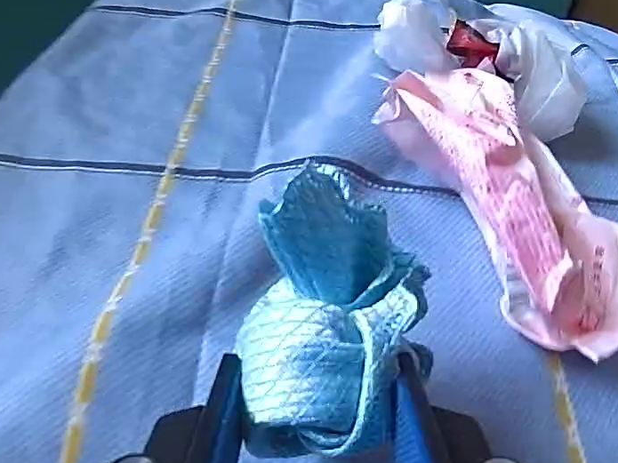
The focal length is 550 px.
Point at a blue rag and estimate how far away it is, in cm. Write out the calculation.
Pixel: (327, 339)
Opposite edges: (308, 454), (354, 198)
Size in pixels = √((354 − 308)² + (454 − 198)²) = 260 px
Physical size ≈ 5.7 cm
Depth = focal length × physical size ÷ size in pixels = 550 × 5.7 ÷ 260 = 12.1 cm
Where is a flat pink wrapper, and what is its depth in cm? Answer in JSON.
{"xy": [522, 214], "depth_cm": 16.1}
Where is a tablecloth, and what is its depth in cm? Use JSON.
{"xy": [25, 232], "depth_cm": 20.4}
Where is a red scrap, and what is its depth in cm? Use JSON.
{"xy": [469, 43], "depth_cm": 25.1}
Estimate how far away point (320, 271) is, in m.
0.119
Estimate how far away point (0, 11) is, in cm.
67.1
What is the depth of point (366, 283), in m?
0.122
